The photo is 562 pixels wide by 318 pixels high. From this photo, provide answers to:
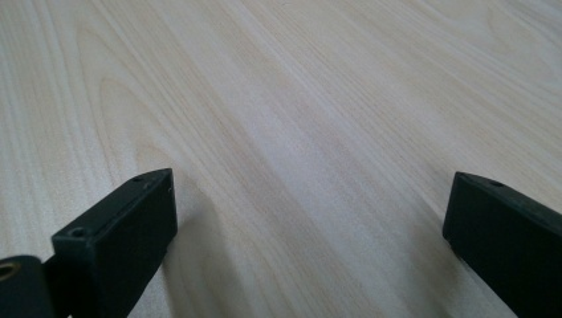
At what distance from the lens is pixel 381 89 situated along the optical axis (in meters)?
0.126

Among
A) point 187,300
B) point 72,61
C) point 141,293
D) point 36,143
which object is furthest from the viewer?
point 72,61

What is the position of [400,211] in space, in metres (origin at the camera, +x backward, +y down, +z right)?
(-0.100, 0.018, 0.042)

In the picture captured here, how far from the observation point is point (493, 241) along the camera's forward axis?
6.7cm

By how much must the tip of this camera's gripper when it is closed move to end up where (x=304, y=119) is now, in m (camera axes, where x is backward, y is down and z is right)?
(-0.006, -0.022, 0.001)

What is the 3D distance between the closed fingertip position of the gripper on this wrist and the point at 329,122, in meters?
0.025

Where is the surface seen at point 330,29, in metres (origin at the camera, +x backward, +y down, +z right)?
(-0.144, -0.065, 0.025)

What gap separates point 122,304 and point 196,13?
5.47 inches

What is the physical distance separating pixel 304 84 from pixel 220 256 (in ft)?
0.258

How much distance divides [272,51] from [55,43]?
0.107 meters

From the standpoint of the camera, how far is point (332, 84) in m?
0.127

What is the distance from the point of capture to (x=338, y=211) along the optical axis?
0.329 feet

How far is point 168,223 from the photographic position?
90mm

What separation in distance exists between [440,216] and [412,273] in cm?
2.3

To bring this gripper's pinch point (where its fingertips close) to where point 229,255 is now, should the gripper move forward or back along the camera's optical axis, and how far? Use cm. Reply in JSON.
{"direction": "back", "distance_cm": 1.9}

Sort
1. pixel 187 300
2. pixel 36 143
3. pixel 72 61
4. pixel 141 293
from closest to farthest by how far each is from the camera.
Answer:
pixel 141 293 < pixel 187 300 < pixel 36 143 < pixel 72 61

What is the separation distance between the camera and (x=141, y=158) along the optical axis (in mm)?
110

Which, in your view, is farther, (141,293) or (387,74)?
(387,74)

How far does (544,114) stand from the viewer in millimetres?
120

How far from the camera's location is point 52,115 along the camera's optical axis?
0.120 m

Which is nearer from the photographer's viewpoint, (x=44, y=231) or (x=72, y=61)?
(x=44, y=231)

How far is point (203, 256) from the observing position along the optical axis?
94 mm

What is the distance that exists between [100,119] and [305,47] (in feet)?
0.317

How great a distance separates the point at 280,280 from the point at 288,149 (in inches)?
1.86

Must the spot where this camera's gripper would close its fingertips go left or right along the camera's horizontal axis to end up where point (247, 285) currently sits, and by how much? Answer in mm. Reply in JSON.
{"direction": "left", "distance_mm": 19}

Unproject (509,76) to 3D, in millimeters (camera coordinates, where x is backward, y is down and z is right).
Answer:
(-129, -37, 104)
